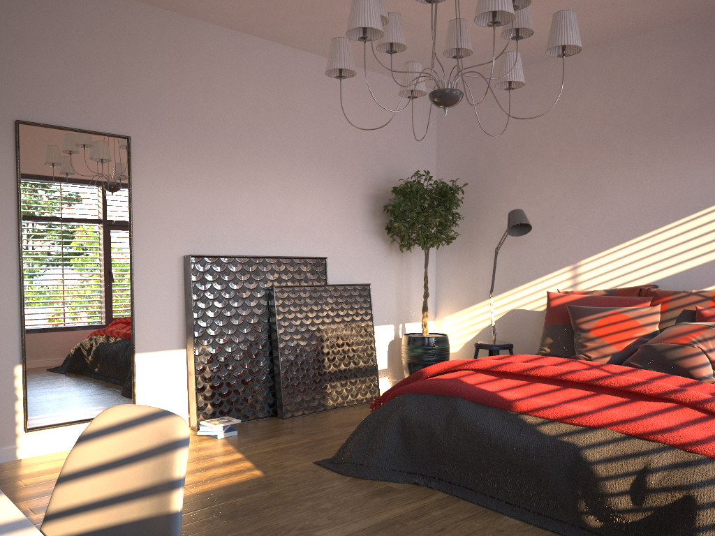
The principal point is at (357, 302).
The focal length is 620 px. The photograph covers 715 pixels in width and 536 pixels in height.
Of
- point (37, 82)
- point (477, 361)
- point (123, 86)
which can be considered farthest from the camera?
point (123, 86)

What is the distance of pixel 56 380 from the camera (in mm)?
3832

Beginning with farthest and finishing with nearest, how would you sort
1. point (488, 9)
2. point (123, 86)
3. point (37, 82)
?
point (123, 86) > point (37, 82) > point (488, 9)

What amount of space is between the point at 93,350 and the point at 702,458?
11.3 ft

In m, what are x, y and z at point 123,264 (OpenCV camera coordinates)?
(-1.55, -0.25, 4.08)

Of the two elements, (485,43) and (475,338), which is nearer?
(485,43)

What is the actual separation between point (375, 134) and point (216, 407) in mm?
2808

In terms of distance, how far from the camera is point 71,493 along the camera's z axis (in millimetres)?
1226

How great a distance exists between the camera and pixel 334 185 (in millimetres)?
5298

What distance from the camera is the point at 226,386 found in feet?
14.8

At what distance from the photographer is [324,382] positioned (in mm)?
4971

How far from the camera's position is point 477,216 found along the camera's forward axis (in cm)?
583

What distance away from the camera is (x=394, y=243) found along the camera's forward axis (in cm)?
582

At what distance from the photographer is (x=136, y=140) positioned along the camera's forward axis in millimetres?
4126

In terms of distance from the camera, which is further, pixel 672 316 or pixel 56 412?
pixel 672 316

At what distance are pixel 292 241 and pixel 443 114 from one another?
2216 mm

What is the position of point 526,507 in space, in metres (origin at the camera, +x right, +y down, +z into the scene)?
(0.78, 0.94, 2.84)

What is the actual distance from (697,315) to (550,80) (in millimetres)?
2387

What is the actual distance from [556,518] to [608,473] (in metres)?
0.35

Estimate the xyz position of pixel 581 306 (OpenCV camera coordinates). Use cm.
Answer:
(162, 3, 448)

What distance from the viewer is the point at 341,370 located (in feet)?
16.7

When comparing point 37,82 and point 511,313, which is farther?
point 511,313

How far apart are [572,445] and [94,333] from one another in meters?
2.95
